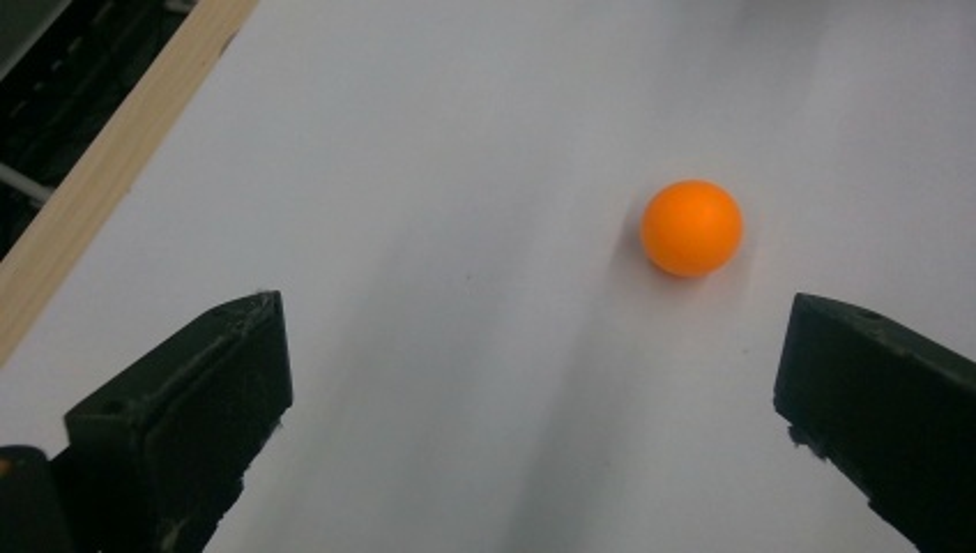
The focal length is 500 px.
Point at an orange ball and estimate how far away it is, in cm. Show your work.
Position in the image: (694, 217)
Edges: (656, 263), (726, 193)
Apparent size = √((726 - 656)² + (263 - 193)²) = 99 px
Physical size ≈ 3.8 cm
Depth = focal length × physical size / apparent size = 500 × 3.8 / 99 = 19.2 cm
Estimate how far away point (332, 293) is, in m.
0.260
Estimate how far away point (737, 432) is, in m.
0.195
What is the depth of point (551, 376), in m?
0.220
